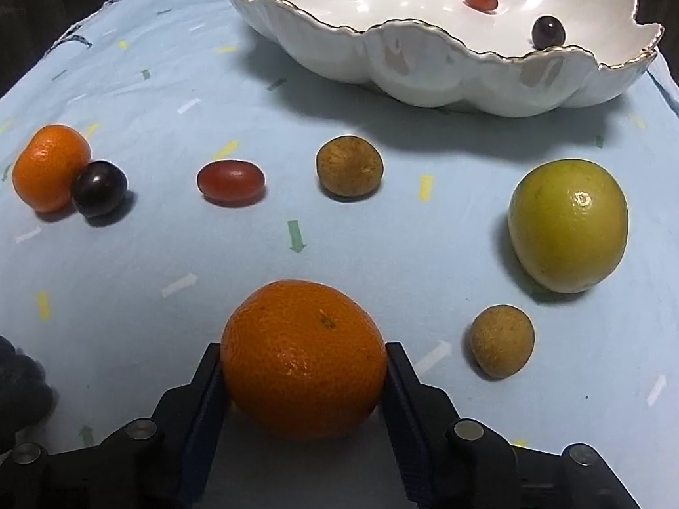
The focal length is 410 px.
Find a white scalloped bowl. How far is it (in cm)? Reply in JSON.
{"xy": [361, 3], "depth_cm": 27.8}
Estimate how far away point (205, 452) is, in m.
0.083
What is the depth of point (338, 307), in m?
0.105
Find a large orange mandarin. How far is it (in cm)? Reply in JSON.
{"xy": [303, 355], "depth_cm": 9.2}
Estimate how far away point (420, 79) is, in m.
0.150
